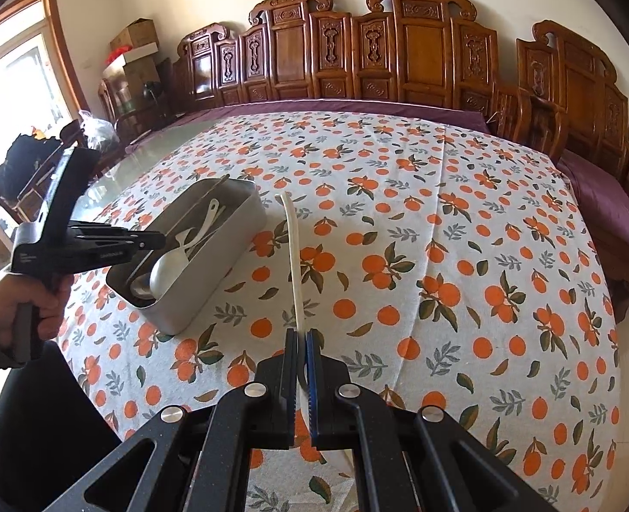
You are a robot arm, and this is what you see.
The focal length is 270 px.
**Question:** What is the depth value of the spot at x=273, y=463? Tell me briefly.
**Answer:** It's roughly 6.1in from the lens.

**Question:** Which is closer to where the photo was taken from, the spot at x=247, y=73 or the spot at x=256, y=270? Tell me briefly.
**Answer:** The spot at x=256, y=270 sits closer.

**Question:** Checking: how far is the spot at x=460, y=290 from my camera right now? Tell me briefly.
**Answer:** Somewhere near 9.5in.

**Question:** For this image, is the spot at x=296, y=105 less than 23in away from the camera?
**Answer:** No.

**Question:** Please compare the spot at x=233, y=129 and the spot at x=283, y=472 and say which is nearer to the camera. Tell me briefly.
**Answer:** It looks like the spot at x=283, y=472 is nearer.

